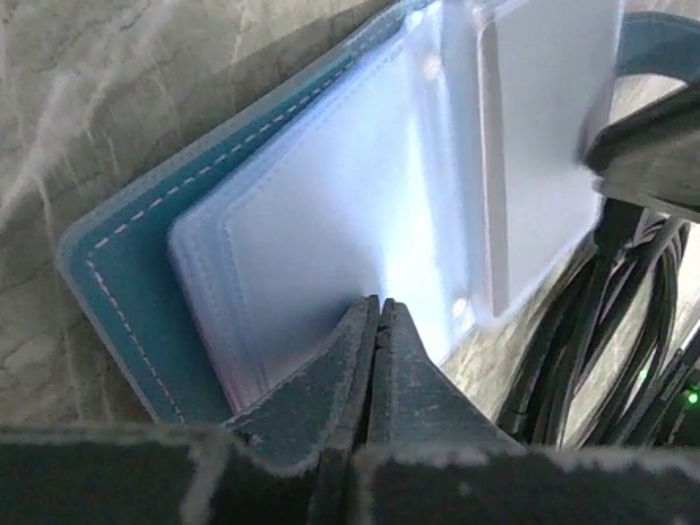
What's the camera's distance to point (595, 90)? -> 17.8 centimetres from the camera.
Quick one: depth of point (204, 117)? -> 11.0 centimetres, roughly.
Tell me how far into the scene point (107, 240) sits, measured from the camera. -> 10.4 centimetres from the camera.
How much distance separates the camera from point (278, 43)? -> Around 11.4 centimetres.
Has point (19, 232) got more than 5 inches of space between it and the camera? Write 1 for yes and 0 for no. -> 0
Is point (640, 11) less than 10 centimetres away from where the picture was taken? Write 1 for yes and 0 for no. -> 0
